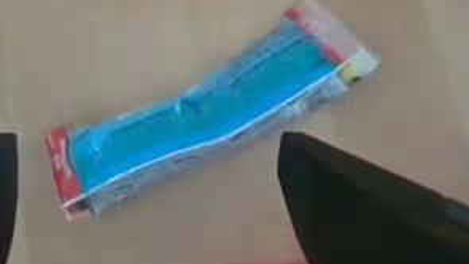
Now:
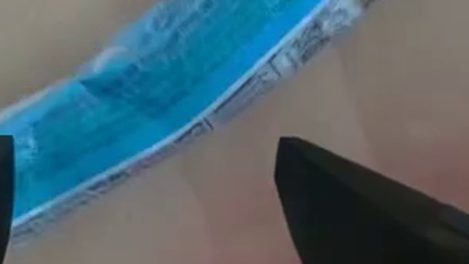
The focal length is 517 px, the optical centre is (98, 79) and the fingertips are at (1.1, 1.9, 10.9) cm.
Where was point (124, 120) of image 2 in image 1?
[200, 121]
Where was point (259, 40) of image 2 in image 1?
[284, 90]
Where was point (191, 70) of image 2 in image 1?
[243, 100]
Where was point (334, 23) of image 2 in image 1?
[330, 91]
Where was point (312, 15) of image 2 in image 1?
[317, 83]
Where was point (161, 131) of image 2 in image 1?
[221, 132]
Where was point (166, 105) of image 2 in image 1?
[226, 117]
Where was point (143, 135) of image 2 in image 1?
[211, 133]
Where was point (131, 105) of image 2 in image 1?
[206, 114]
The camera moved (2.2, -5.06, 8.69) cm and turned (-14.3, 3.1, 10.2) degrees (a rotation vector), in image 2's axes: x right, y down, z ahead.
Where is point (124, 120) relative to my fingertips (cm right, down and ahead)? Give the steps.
In image 1: (200, 121)
Lens distortion: small
Corrected for the turn = (200, 121) rotated by (14.3, -3.1, -10.2) degrees = (167, -25)
Disparity in y = -25 - 120 = -145 px
Pixels from centre = -25 - 79 = -104 px
Depth = (focal length * move down - pixels from centre * move ahead) / disparity = (517 * (-5.06) - (-104) * 8.69) / (-145) = (-2616.02 - (-903.76)) / (-145) = -1712.26 / (-145) = 11.8 cm
Right of the camera = (x - centre x) * depth / focal length = (124 - 98) * 11.8 / 517 = 0.6 cm
Down from the camera = (y - centre y) * depth / focal length = (120 - 79) * 11.8 / 517 = 0.9 cm
Offset = (right, down, depth) - fingertips = (0.6, 0.9, 11.8) - (1.1, 1.9, 10.9) = (-0.5, -1.0, 0.9) cm
Is that point where the fingertips would close? maybe
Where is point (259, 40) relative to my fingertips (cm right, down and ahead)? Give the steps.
In image 1: (284, 90)
Lens distortion: small
Corrected for the turn = (284, 90) rotated by (14.3, -3.1, -10.2) degrees = (246, -71)
Disparity in y = -71 - 40 = -111 px
Pixels from centre = -71 - 79 = -150 px
Depth = (focal length * move down - pixels from centre * move ahead) / disparity = (517 * (-5.06) - (-150) * 8.69) / (-111) = (-2616.02 - (-1303.5)) / (-111) = -1312.52 / (-111) = 11.8 cm
Right of the camera = (x - centre x) * depth / focal length = (259 - 98) * 11.8 / 517 = 3.7 cm
Down from the camera = (y - centre y) * depth / focal length = (40 - 79) * 11.8 / 517 = -0.9 cm
Offset = (right, down, depth) - fingertips = (3.7, -0.9, 11.8) - (1.1, 1.9, 10.9) = (2.6, -2.8, 0.9) cm
Is that point where the fingertips would close? no
